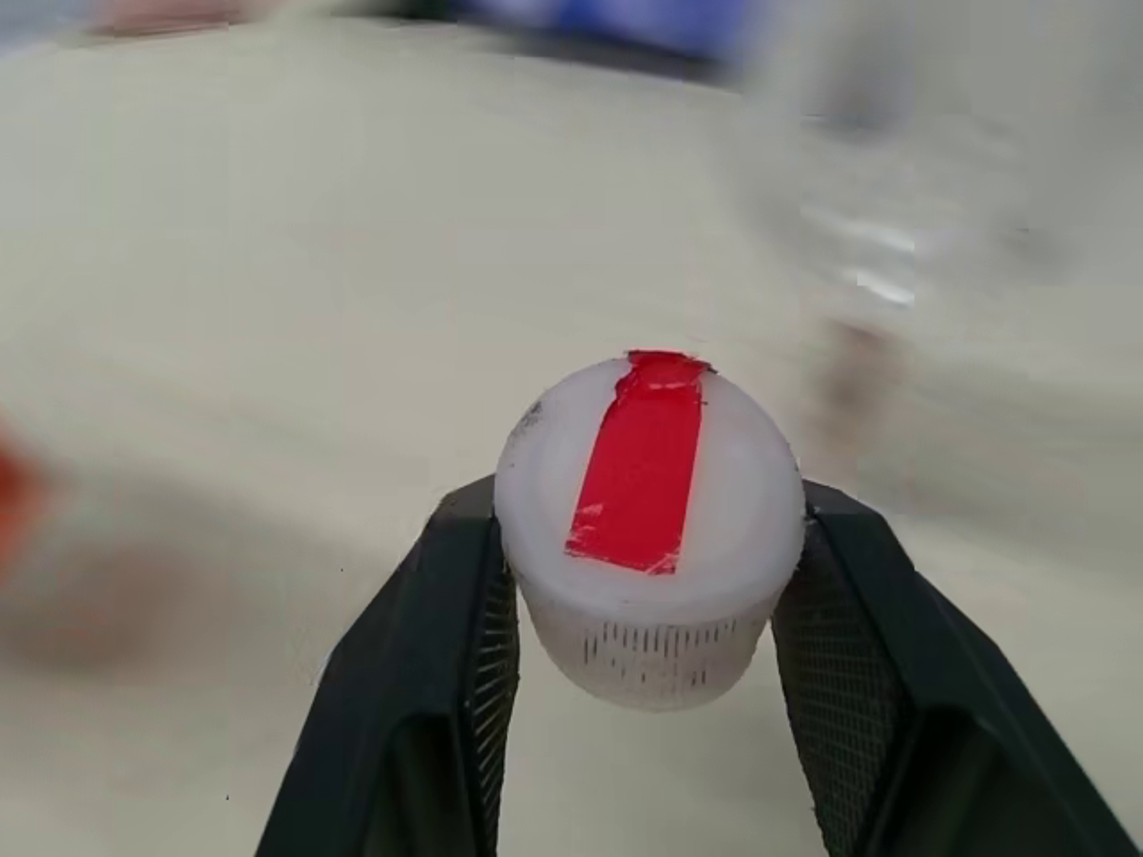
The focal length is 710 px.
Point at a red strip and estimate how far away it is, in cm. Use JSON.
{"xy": [649, 527], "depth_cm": 7.0}
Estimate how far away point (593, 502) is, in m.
0.07
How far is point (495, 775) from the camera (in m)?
0.07
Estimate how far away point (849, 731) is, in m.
0.07
